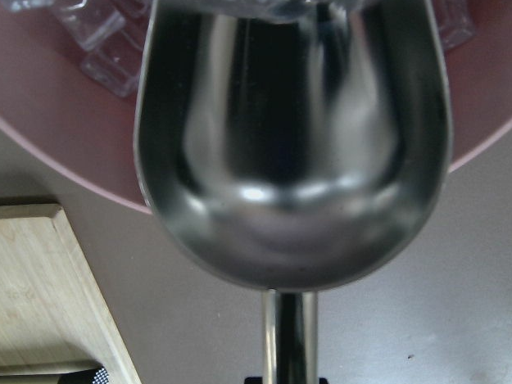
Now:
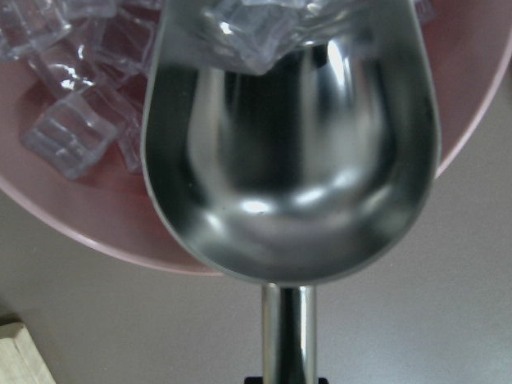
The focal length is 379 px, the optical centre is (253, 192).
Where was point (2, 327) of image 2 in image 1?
[42, 206]
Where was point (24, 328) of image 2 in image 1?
[61, 210]
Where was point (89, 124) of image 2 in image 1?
moved
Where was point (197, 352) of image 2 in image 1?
hidden
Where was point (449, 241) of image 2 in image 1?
[492, 205]
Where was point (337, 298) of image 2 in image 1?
hidden
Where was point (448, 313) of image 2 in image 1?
[467, 271]
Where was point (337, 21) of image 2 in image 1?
out of view
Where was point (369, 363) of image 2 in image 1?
[376, 300]
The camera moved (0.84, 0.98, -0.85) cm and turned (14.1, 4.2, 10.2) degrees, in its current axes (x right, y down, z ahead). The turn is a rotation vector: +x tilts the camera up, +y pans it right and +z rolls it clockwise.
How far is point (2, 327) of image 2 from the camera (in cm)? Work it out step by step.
Same point in image 1: (42, 206)
Lens distortion: small
Without the rotation = (42, 206) rotated by (-14.1, -4.2, -10.2) degrees = (6, 349)
Disparity in y = 349 − 327 = 22 px
Pixels from centre = 349 − 192 = 157 px
Depth = (focal length × move down − pixels from centre × move ahead) ÷ disparity = (379 × 0.98 − 157 × (-0.85)) ÷ 22 = (371.42 − (-133.45)) ÷ 22 = 504.87 ÷ 22 = 22.9 cm
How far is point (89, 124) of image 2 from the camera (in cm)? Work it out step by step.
Same point in image 1: it moved, so can't triangulate
Depth ≈ 15.9 cm
